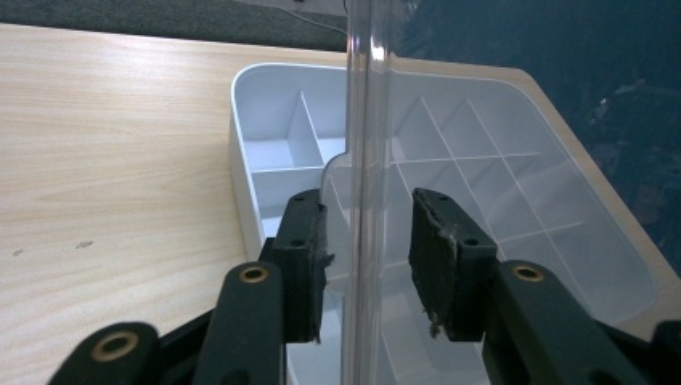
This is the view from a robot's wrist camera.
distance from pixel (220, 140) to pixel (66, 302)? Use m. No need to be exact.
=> 0.16m
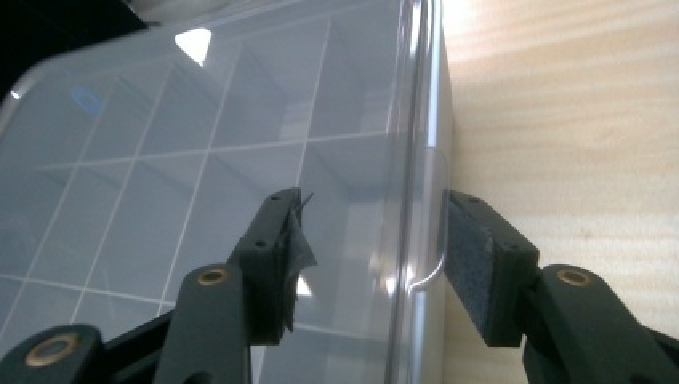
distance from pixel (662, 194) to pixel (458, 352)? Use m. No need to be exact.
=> 0.11m
